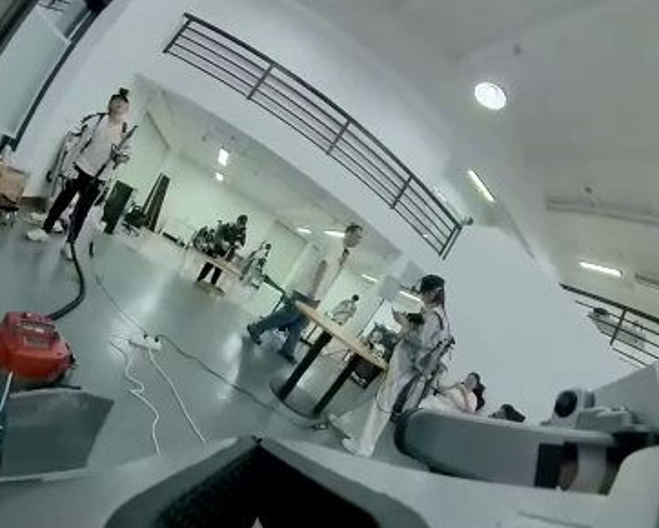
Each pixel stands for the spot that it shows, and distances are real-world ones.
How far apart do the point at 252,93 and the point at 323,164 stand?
1636 millimetres

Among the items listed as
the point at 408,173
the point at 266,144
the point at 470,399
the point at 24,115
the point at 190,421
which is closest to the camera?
the point at 190,421

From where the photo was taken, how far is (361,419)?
2204 mm

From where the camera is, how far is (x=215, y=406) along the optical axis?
143.9 centimetres

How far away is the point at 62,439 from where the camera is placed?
1.404 feet

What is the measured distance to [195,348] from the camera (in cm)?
197.8

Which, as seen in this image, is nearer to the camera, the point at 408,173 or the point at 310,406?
the point at 310,406

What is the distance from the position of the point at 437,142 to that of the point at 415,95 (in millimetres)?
1083

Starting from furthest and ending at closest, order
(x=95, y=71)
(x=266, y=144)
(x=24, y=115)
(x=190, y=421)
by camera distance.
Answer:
1. (x=266, y=144)
2. (x=95, y=71)
3. (x=24, y=115)
4. (x=190, y=421)

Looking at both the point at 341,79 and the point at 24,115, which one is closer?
the point at 24,115

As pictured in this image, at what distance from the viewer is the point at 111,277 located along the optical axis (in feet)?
6.952

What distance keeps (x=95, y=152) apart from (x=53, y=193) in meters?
1.461

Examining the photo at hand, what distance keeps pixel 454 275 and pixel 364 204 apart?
89.85 inches

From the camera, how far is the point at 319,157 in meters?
4.687

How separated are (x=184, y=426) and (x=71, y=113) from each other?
3.751 m

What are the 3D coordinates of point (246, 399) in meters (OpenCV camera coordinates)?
(-0.567, 0.981, 1.767)

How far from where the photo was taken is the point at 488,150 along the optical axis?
18.898 feet

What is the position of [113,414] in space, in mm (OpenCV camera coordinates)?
(-917, 651, 843)

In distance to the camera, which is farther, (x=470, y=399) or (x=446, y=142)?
(x=446, y=142)

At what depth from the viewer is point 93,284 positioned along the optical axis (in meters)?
1.740

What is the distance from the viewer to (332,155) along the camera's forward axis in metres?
4.773

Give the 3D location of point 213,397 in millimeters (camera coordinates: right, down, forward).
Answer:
(-710, 855, 1509)

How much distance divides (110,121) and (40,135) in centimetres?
114.9
